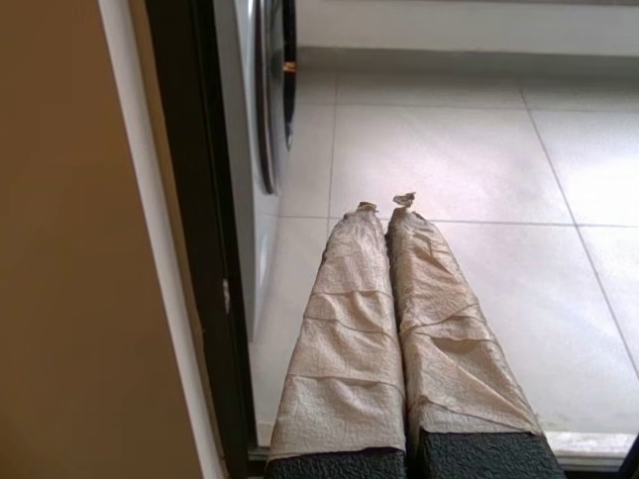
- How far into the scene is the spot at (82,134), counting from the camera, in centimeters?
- 49.5 cm
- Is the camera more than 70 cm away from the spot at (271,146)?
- yep
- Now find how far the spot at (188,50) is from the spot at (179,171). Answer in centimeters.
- 12.2 cm
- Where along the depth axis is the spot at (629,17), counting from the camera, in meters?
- 2.091 m
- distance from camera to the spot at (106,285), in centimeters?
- 59.9 cm
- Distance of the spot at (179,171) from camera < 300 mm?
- nope
